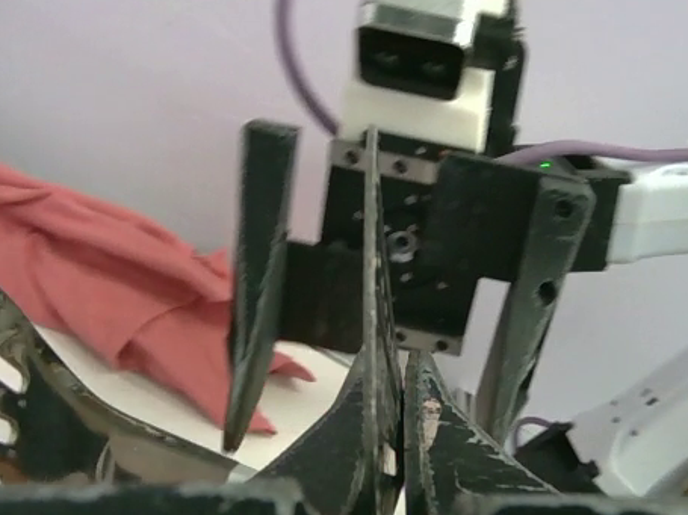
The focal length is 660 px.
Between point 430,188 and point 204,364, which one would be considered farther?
point 204,364

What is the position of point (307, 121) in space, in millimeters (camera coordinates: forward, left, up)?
(744, 39, 152)

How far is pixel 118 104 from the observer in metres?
0.779

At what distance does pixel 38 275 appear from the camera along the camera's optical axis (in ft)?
1.807

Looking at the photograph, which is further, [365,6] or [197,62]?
[197,62]

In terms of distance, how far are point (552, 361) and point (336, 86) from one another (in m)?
0.416

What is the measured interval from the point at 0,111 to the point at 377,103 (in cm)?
68.7

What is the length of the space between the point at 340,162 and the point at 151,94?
1.816 feet

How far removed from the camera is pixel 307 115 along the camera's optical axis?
74.1 cm

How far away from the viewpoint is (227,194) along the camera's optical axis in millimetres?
787

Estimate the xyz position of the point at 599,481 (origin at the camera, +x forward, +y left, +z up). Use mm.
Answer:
(441, -181, -158)

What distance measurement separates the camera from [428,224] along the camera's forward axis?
0.268 metres

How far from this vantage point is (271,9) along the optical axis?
2.347ft

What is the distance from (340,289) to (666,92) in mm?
547

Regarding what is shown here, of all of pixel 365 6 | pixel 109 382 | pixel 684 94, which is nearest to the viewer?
pixel 365 6

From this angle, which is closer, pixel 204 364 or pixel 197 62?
pixel 204 364

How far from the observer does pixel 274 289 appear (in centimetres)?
25.5

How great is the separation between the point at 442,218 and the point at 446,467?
193 millimetres

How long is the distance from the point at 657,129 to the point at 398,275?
1.732ft

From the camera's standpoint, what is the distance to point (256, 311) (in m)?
0.243

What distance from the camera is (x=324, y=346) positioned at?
0.982 feet

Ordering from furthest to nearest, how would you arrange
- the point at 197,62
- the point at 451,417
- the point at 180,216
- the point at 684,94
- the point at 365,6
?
the point at 180,216 > the point at 197,62 > the point at 684,94 > the point at 365,6 > the point at 451,417

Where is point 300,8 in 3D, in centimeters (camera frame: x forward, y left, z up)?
(70.9, 4.5, 26.4)
